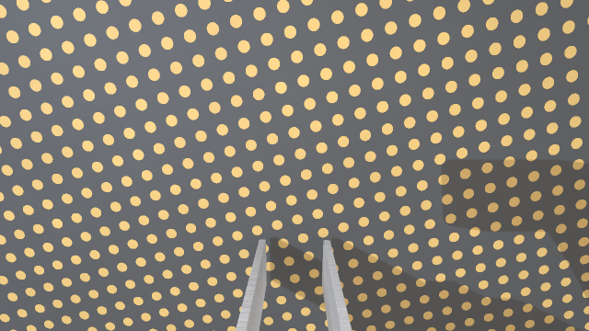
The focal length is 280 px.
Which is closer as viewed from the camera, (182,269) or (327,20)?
(327,20)

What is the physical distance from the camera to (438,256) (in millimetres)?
140

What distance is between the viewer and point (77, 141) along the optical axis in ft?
0.418

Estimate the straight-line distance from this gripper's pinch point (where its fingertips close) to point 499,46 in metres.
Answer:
0.131

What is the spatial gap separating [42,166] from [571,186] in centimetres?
24.9

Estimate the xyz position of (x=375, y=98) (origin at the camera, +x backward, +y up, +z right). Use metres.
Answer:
(-0.124, 0.030, 0.036)

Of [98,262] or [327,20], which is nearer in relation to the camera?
[327,20]

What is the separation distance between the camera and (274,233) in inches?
5.41

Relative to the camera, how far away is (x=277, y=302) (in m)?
0.146

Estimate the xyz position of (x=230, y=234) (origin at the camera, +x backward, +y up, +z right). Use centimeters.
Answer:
(-13.8, -3.4, -3.2)

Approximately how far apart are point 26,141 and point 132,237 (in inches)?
2.51

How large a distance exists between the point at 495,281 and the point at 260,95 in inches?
5.93

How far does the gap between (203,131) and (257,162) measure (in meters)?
0.028

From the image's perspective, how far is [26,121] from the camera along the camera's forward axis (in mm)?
125

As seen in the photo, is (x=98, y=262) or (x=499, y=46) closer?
(x=499, y=46)

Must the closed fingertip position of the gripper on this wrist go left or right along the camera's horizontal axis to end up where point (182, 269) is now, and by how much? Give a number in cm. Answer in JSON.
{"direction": "left", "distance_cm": 5.7}

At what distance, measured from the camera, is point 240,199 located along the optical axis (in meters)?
0.134

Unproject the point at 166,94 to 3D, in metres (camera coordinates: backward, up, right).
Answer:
(-0.123, 0.031, -0.057)

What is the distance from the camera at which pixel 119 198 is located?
13.3 cm

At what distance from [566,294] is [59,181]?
26.0 centimetres

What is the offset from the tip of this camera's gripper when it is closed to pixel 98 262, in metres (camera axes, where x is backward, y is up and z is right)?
(-0.007, -0.003, -0.099)

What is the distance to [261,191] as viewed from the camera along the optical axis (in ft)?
0.436

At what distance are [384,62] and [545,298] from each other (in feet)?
0.488

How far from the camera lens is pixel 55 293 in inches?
5.70
